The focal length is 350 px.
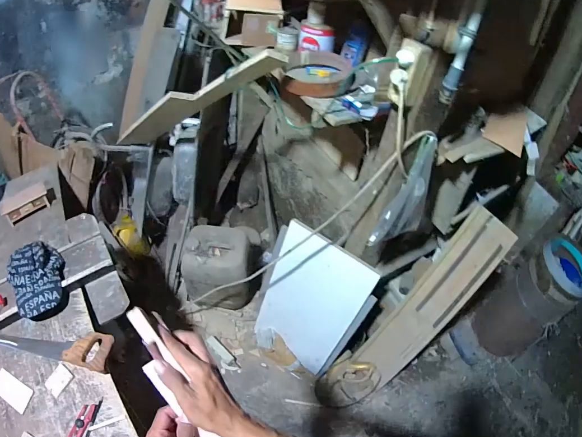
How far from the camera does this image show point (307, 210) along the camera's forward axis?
1601 millimetres

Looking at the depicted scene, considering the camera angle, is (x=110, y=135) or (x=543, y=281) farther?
(x=110, y=135)

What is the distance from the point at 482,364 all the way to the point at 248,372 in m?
1.377

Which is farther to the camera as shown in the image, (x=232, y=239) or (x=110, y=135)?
(x=110, y=135)

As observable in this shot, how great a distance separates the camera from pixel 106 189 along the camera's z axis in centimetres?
169.6

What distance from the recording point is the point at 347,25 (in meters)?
1.021

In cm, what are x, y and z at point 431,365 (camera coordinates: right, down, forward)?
(77.0, 79.2, 164.2)

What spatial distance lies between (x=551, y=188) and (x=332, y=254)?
5.711 feet

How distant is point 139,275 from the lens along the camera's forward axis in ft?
5.465

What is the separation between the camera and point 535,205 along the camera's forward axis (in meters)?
1.951

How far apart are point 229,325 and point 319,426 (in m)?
0.683

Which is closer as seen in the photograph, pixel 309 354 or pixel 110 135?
pixel 309 354

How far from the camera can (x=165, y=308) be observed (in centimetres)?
161.3

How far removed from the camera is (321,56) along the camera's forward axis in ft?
3.221

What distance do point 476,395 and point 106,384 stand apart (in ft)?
5.972

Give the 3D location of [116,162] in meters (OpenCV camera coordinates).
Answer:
(-0.951, -0.321, 1.695)

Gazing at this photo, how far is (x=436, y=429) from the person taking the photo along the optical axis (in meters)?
1.394

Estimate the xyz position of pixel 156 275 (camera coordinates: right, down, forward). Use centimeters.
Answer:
(-73.2, 29.5, 174.5)

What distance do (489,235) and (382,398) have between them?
3.117 feet

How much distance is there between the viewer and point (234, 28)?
109.5 centimetres

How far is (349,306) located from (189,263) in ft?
2.331
